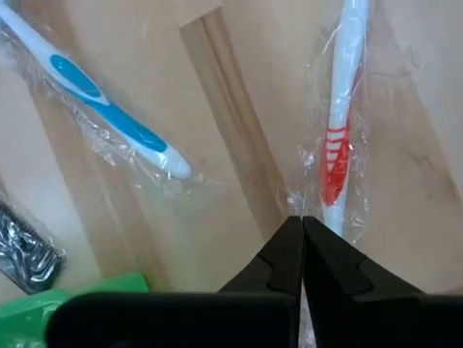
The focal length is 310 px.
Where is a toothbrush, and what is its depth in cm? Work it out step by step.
Location: (152, 148)
Endpoints: (78, 99), (93, 81)
Size in the image = √((93 − 78)² + (99 − 81)²) = 23 px
Real size ≈ 1.1 cm
Distance = focal length × real size ÷ size in the image = 310 × 1.1 ÷ 23 = 14.8 cm
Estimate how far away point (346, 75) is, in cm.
13.4
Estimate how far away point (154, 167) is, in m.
0.155
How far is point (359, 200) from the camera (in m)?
0.139
